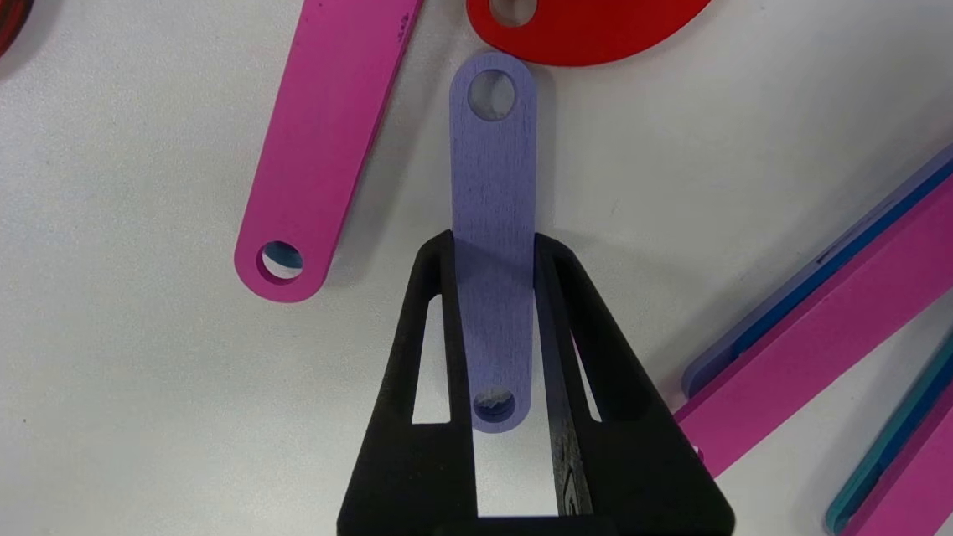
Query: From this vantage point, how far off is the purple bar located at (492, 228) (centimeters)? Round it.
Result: 11 centimeters
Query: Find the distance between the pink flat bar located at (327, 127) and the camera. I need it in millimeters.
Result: 106 millimeters
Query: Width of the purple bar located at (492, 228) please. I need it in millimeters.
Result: 17 millimeters
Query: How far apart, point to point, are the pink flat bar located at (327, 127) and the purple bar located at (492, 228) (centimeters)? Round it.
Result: 4 centimeters
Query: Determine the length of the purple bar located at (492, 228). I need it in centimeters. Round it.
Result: 9 centimeters
